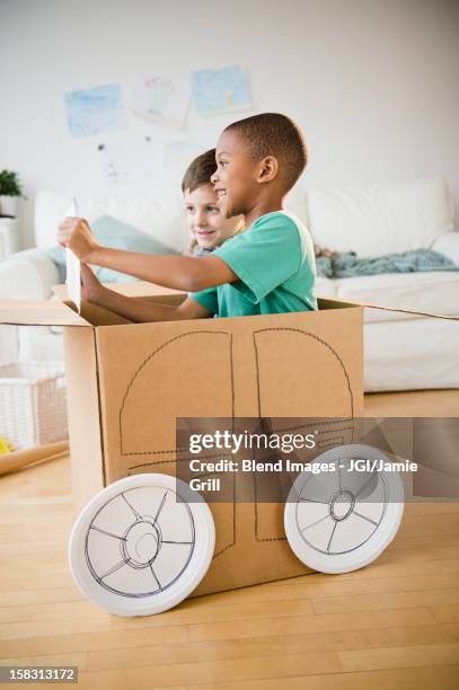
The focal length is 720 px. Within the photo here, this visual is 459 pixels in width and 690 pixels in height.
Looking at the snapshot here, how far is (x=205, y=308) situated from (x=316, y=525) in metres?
0.50

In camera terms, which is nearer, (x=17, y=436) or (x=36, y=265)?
(x=17, y=436)

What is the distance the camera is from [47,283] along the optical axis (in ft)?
8.98

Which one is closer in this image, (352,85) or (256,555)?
(256,555)

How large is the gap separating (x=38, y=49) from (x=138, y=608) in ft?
10.7

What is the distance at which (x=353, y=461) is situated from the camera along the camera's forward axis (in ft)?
4.16

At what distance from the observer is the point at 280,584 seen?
50.3 inches

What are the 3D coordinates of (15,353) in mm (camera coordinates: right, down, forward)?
(-819, 32, 2770)

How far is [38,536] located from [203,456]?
1.75 feet

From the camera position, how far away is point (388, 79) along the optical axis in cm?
384

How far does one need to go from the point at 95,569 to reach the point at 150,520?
0.11 meters

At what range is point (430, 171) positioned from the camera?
3955 millimetres

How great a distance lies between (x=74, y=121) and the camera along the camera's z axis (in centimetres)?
372

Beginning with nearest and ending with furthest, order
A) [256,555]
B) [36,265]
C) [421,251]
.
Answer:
[256,555] → [36,265] → [421,251]

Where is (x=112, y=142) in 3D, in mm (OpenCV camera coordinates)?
(-608, -1049, 3754)

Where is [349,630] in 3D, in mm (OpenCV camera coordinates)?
(184, 441, 1117)

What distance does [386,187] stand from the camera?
11.6ft

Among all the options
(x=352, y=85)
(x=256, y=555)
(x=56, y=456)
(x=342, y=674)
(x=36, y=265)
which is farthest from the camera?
(x=352, y=85)

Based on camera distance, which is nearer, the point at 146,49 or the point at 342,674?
the point at 342,674

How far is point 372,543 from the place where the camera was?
1.31 metres

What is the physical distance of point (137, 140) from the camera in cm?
377

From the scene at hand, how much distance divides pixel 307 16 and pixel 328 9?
0.12 m

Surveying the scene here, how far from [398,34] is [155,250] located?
6.15 ft
